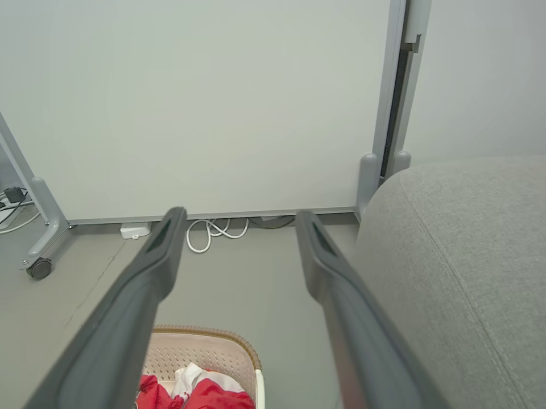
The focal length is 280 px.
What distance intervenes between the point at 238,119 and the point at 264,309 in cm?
45.6

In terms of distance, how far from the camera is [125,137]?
68.8 cm

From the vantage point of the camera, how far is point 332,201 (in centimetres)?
80.8

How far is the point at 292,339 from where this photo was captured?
1.906ft

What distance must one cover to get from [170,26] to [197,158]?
305 millimetres

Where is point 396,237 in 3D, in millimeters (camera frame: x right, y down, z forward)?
(158, 43, 374)

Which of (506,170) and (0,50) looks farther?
(0,50)

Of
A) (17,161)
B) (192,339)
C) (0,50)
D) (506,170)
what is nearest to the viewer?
(506,170)

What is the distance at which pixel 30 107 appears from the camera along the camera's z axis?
63.5 cm

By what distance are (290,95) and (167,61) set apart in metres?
0.285

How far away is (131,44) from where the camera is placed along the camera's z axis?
1.861 feet

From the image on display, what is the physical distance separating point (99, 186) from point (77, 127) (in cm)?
18.1

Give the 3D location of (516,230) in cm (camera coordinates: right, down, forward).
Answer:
(24.1, 2.6, 29.2)

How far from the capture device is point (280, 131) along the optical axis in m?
0.688

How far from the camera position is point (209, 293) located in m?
0.683

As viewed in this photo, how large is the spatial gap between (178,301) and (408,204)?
1.807ft

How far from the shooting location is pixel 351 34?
574 millimetres

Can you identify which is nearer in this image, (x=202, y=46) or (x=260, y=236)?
(x=202, y=46)

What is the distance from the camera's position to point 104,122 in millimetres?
664

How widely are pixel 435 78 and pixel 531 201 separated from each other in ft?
1.339

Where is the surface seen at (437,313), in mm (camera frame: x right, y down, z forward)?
(154, 103, 274)

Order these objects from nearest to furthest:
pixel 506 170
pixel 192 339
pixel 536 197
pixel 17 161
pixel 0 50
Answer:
pixel 536 197 < pixel 506 170 < pixel 192 339 < pixel 0 50 < pixel 17 161
